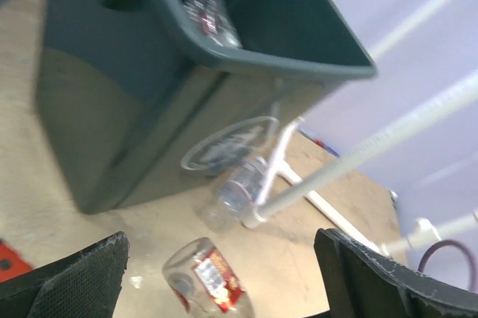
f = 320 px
After exchanging the two side halves of this picture, would the right half contain the part of the bin at (162,103)?
(A) no
(B) yes
=> B
Does the bin at (162,103) come before or after the image centre in a right-to-left scan?
(A) after
(B) before
=> A
